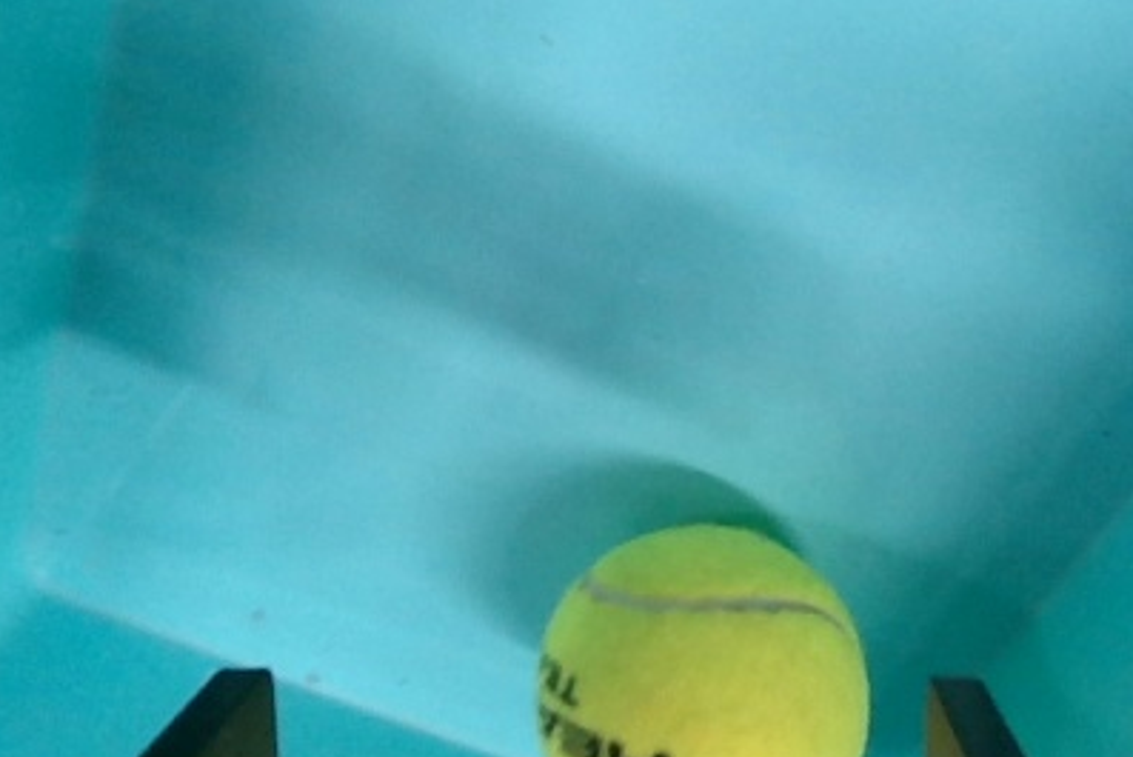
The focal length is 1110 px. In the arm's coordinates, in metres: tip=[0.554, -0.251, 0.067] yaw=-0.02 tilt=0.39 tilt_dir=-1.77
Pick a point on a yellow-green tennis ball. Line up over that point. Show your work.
Yellow-green tennis ball: pixel (706, 667)
Where the gripper would land: (650, 439)
Offset right in the image ≈ 0.013 m
Offset up in the image ≈ -0.014 m
Image right, in the arm's axes = (cos(yaw), sin(yaw)) = (cos(-0.02), sin(-0.02)) = (1.000, -0.020)
Image up, in the arm's axes = (-sin(yaw), cos(yaw)) = (0.020, 1.000)
Move = offset right * image right + offset up * image up = 0.013 * (1.000, -0.020) + (-0.014) * (0.020, 1.000) = (0.013, -0.014) m
Goal = tip + move = (0.554, -0.251) + (0.013, -0.014) = (0.567, -0.265) m
Distance to move = sqrt(0.013^2 + (-0.014)^2) = 0.019 m
Lined up to begin with (within 0.02 m)? 0.019 < 0.02, so yes
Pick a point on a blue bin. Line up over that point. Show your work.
Blue bin: pixel (420, 107)
Where the gripper would land: (650, 439)
Offset right in the image ≈ -0.038 m
Offset up in the image ≈ 0.068 m
Image right, in the arm's axes = (cos(yaw), sin(yaw)) = (cos(-0.02), sin(-0.02)) = (1.000, -0.020)
Image up, in the arm's axes = (-sin(yaw), cos(yaw)) = (0.020, 1.000)
Move = offset right * image right + offset up * image up = -0.038 * (1.000, -0.020) + 0.068 * (0.020, 1.000) = (-0.037, 0.069) m
Goal = tip + move = (0.554, -0.251) + (-0.037, 0.069) = (0.517, -0.182) m
Distance to move = sqrt((-0.037)^2 + 0.069^2) = 0.078 m
Lined up to begin with (within 0.02 m)? 0.078 >= 0.02, so no
